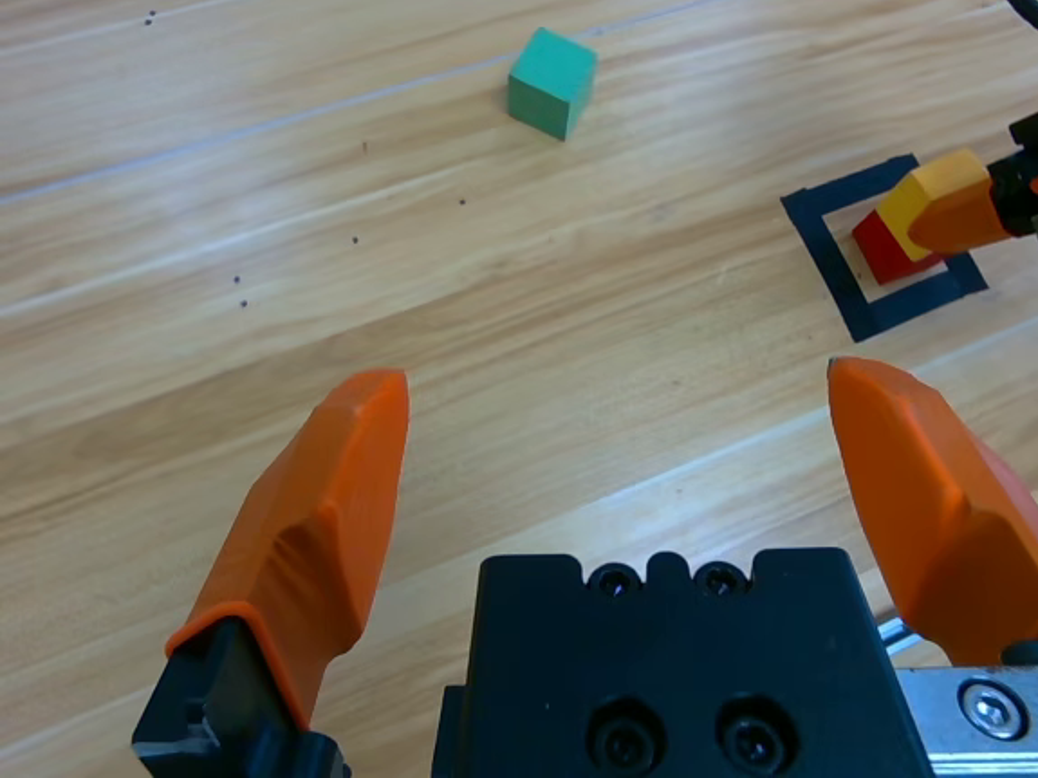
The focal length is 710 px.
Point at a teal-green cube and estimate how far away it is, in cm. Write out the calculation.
Position in the image: (551, 78)
Endpoints: (530, 124), (572, 41)
Size in the image = √((572 - 530)² + (124 - 41)²) = 93 px
Actual size ≈ 5.4 cm
Distance = focal length × actual size / size in the image = 710 × 5.4 / 93 = 41.2 cm
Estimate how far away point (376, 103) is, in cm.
44.3
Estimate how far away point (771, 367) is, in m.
0.418
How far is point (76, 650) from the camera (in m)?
0.343
